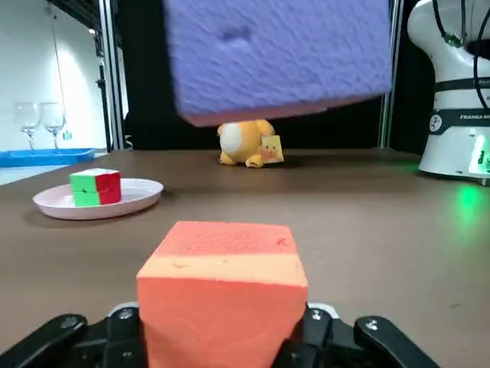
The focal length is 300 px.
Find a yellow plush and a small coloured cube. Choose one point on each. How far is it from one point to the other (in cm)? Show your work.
Yellow plush: at (247, 143), depth ≈ 78.6 cm
Small coloured cube: at (96, 186), depth ≈ 42.1 cm
Offset across the image ≈ 24.6 cm
Depth offset = 78.6 - 42.1 = 36.5 cm
Total distance = √(offset across the image² + depth offset²) = √(24.6² + 36.5²) = 44.0 cm
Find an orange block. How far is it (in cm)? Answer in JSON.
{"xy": [222, 288], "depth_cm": 9.9}
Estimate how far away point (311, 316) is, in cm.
10.4
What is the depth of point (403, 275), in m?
0.255
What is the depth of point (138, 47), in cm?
118.0
